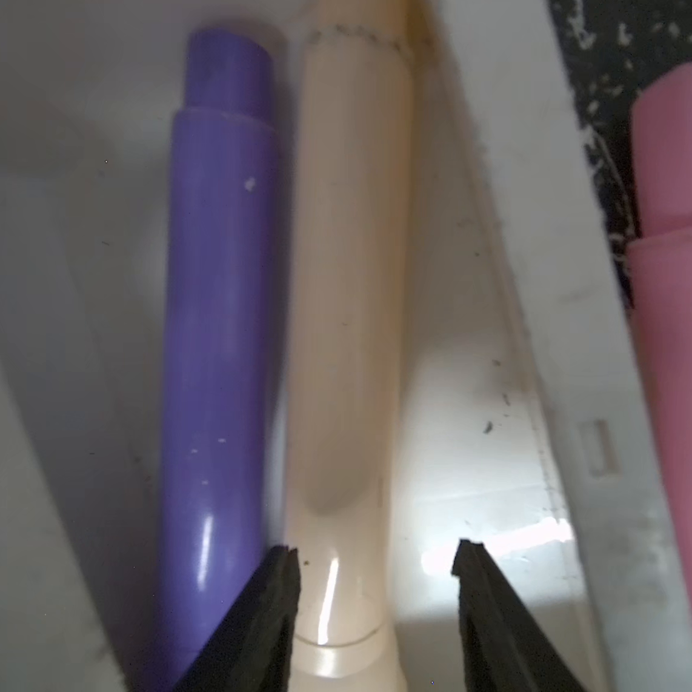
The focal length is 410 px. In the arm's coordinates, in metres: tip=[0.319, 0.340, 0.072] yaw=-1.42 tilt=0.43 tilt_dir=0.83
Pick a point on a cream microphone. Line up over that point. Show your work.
Cream microphone: pixel (348, 292)
Going straight down, the gripper lands at: (423, 463)
Error right in the picture ≈ -0.012 m
Error up in the picture ≈ 0.059 m
Picture right, in the arm's axes = (cos(yaw), sin(yaw)) = (cos(-1.42), sin(-1.42)) = (0.150, -0.989)
Picture up, in the arm's axes = (-sin(yaw), cos(yaw)) = (0.989, 0.150)
Move = error right × picture right + error up × picture up = -0.012 × (0.150, -0.989) + 0.059 × (0.989, 0.150) = (0.057, 0.021) m
Target = tip + move = (0.319, 0.340) + (0.057, 0.021) = (0.376, 0.361) m
Length of the move = √(0.057² + 0.021²) = 0.061 m
Lined up before the move (within 0.02 m)? 0.061 ≥ 0.02, so no
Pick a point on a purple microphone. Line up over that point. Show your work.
Purple microphone: pixel (216, 292)
Going straight down, the gripper lands at: (423, 463)
Error right in the picture ≈ -0.057 m
Error up in the picture ≈ 0.057 m
Picture right, in the arm's axes = (cos(yaw), sin(yaw)) = (cos(-1.42), sin(-1.42)) = (0.150, -0.989)
Picture up, in the arm's axes = (-sin(yaw), cos(yaw)) = (0.989, 0.150)
Move = error right × picture right + error up × picture up = -0.057 × (0.150, -0.989) + 0.057 × (0.989, 0.150) = (0.048, 0.065) m
Target = tip + move = (0.319, 0.340) + (0.048, 0.065) = (0.367, 0.405) m
Length of the move = √(0.048² + 0.065²) = 0.081 m
Lined up before the move (within 0.02 m)? 0.081 ≥ 0.02, so no
